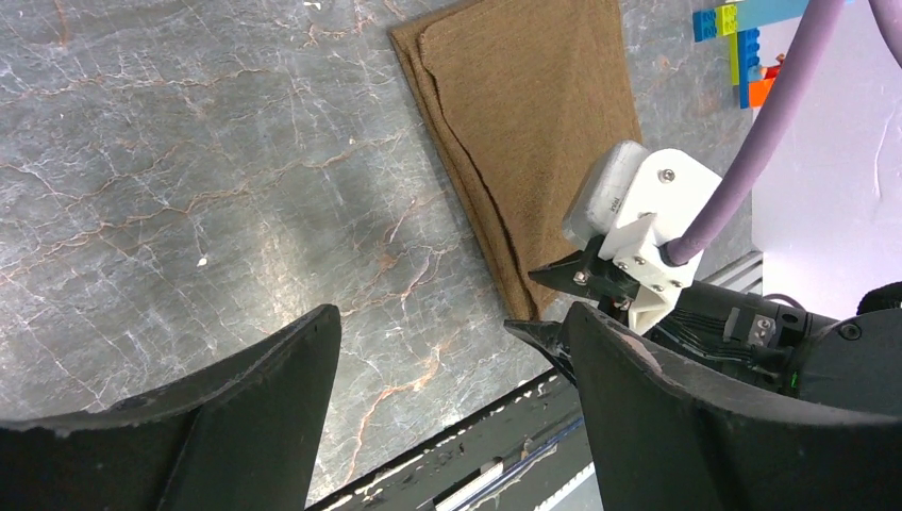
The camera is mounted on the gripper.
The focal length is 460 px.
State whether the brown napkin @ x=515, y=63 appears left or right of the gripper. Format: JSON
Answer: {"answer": "right"}
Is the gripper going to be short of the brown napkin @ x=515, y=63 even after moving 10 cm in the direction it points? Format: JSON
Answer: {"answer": true}
